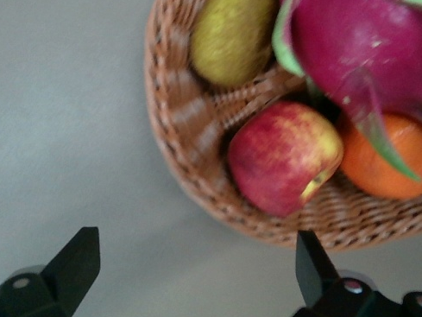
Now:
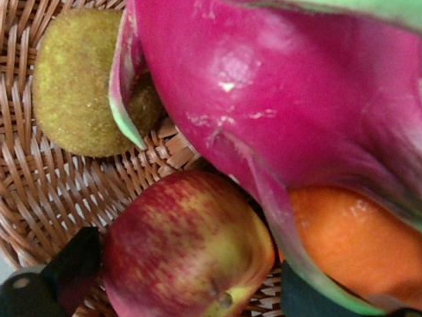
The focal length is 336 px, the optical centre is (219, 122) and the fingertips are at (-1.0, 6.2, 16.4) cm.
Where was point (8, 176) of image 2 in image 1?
[169, 91]
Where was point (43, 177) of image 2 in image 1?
[182, 96]
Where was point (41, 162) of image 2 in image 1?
[183, 86]
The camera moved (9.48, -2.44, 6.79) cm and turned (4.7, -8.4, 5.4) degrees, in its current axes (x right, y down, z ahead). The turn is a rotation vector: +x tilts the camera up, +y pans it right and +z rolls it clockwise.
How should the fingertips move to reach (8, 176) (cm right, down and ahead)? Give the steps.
Match in image 1: (169, 91)
Lens distortion: small
Without the rotation = (169, 91) rotated by (-4.7, 8.4, -5.4) degrees = (217, 121)
Disparity in x = 217 - 8 = 209 px
Pixels from centre = 217 - 219 = -2 px
Depth = (focal length * move right - pixels from centre * move ahead) / disparity = (336 * 9.48 - (-2) * 6.79) / 209 = (3185.28 - (-13.58)) / 209 = 3198.86 / 209 = 15.3 cm
Right of the camera = (x - centre x) * depth / focal length = (8 - 219) * 15.3 / 336 = -9.6 cm
Down from the camera = (y - centre y) * depth / focal length = (176 - 122) * 15.3 / 336 = 2.5 cm
Offset = (right, down, depth) - fingertips = (-9.6, 2.5, 15.3) - (-1.0, 6.2, 16.4) = (-8.6, -3.7, -1.1) cm
Would closing now pinch that exact spot? no
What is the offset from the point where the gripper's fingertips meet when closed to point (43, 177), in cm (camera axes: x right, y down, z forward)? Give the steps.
Match in image 1: (182, 96)
Lens distortion: small
Without the rotation = (182, 96) rotated by (-4.7, 8.4, -5.4) degrees = (230, 125)
Disparity in x = 230 - 43 = 187 px
Pixels from centre = 230 - 219 = 11 px
Depth = (focal length * move right - pixels from centre * move ahead) / disparity = (336 * 9.48 - 11 * 6.79) / 187 = (3185.28 - 74.69) / 187 = 3110.59 / 187 = 16.6 cm
Right of the camera = (x - centre x) * depth / focal length = (43 - 219) * 16.6 / 336 = -8.7 cm
Down from the camera = (y - centre y) * depth / focal length = (177 - 122) * 16.6 / 336 = 2.7 cm
Offset = (right, down, depth) - fingertips = (-8.7, 2.7, 16.6) - (-1.0, 6.2, 16.4) = (-7.7, -3.5, 0.2) cm
Would closing now pinch that exact spot? no
